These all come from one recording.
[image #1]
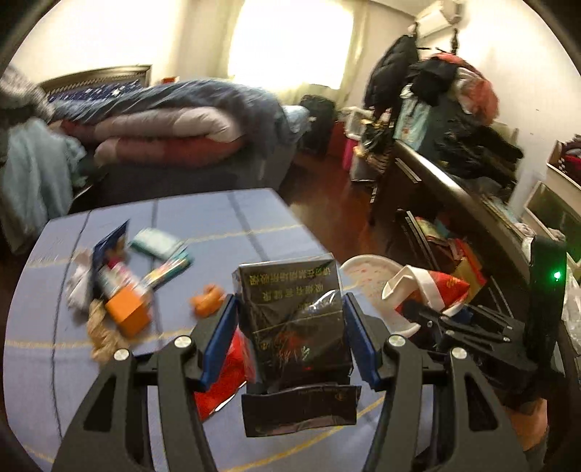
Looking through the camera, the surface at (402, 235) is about 96 cm away.
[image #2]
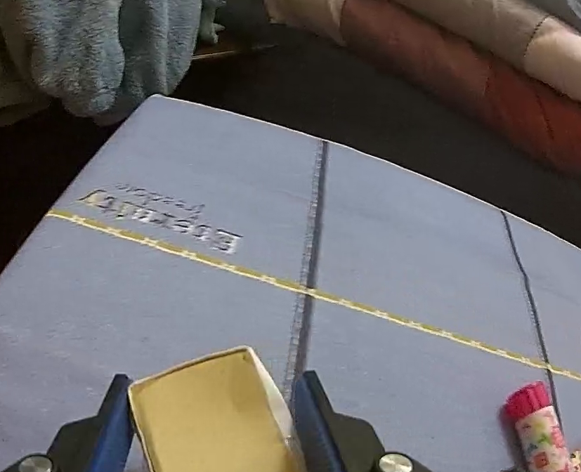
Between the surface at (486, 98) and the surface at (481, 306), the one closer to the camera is the surface at (481, 306).
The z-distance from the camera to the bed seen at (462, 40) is 47 cm.
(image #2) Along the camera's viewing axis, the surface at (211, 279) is 20 cm out.
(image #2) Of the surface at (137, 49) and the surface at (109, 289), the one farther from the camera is the surface at (137, 49).
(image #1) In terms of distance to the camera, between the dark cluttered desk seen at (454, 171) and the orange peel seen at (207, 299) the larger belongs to the dark cluttered desk.
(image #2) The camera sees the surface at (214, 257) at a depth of 21 cm.
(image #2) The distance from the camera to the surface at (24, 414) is 13 cm.
